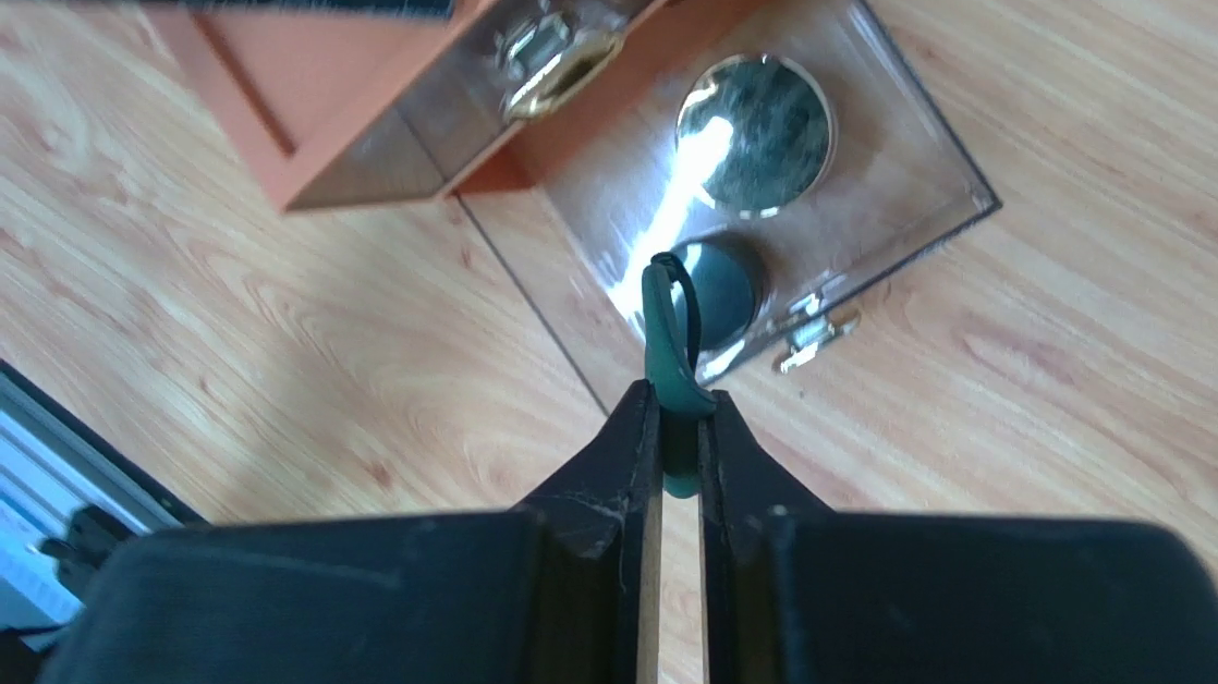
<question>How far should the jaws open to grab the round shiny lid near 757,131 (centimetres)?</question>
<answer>5.5</answer>
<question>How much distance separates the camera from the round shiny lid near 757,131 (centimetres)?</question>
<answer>24.6</answer>
